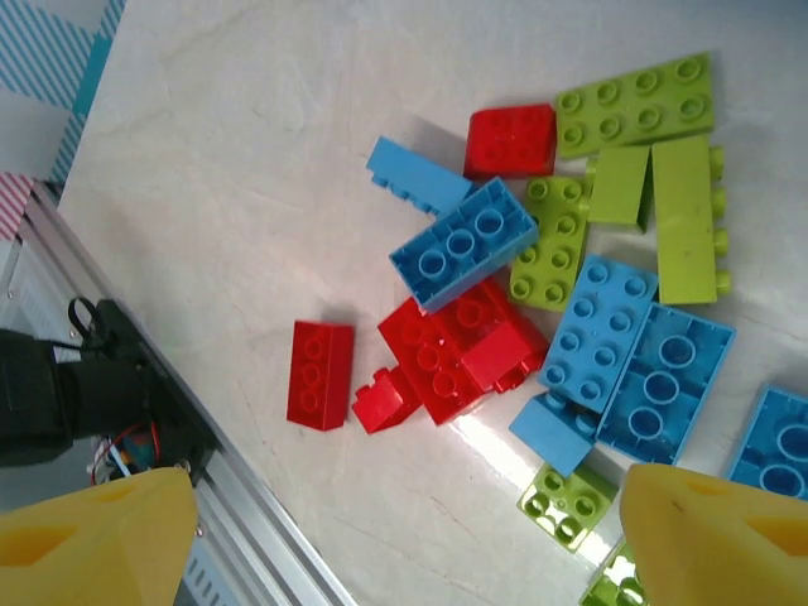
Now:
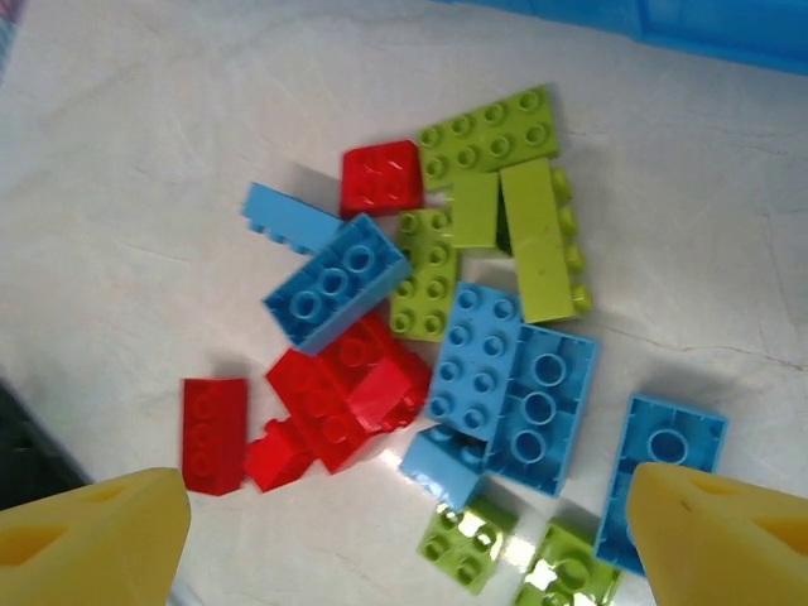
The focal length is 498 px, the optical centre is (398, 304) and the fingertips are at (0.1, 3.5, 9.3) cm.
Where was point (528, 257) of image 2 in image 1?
[672, 237]
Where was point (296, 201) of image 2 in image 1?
[421, 158]
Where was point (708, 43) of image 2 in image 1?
out of view
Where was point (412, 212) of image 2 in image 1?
[543, 179]
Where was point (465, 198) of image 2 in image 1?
[609, 171]
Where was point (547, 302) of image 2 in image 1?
[687, 285]
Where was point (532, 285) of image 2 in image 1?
[672, 267]
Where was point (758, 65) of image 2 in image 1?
out of view
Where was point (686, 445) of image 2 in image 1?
out of view
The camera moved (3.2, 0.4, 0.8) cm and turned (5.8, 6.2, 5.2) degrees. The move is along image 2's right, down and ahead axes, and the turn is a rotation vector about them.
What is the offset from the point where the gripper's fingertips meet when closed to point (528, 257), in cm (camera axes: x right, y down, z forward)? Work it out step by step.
Match in image 1: (672, 237)
Lens distortion: small
With the camera's turn undone = (672, 237) rotated by (-5.8, -6.2, -5.2) degrees = (599, 269)
Shift in x = 599 − 528 = 71 px
Pixels from centre = 599 − 398 = 201 px
Depth = (focal length × move right − pixels from centre × move ahead) ÷ shift = (498 × 3.2 − 201 × 0.8) ÷ 71 = (1593.6 − 160.8) ÷ 71 = 1432.8 ÷ 71 = 20.2 cm
Right of the camera = (x − centre x) × depth ÷ focal length = (528 − 398) × 20.2 ÷ 498 = 5.3 cm
Down from the camera = (y − centre y) × depth ÷ focal length = (257 − 304) × 20.2 ÷ 498 = -1.9 cm
Offset = (right, down, depth) − fingertips = (5.3, -1.9, 20.2) − (0.1, 3.5, 9.3) = (5.2, -5.4, 10.9) cm
Would closing now pinch that exact spot? no
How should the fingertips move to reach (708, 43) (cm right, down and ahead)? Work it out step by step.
Match in image 1: out of view, so can't triangulate
Depth ≈ 17.6 cm
Right of the camera ≈ 11.1 cm
Down from the camera ≈ -9.4 cm
Offset = (right, down, depth) − fingertips = (11.1, -9.4, 17.6) − (0.1, 3.5, 9.3) = (11.0, -12.9, 8.3) cm
Would closing now pinch that exact spot? no
